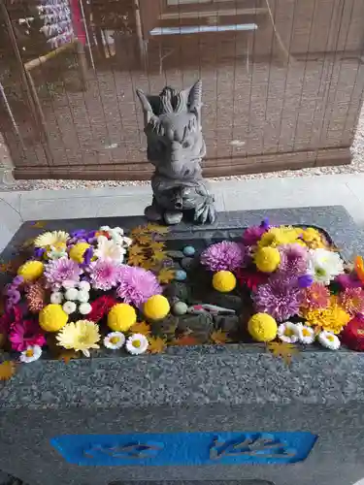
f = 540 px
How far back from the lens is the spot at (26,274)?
about 98.3 cm

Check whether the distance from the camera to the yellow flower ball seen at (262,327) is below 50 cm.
no

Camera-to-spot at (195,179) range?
about 111.8 cm

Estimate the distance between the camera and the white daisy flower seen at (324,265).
about 93.8 cm

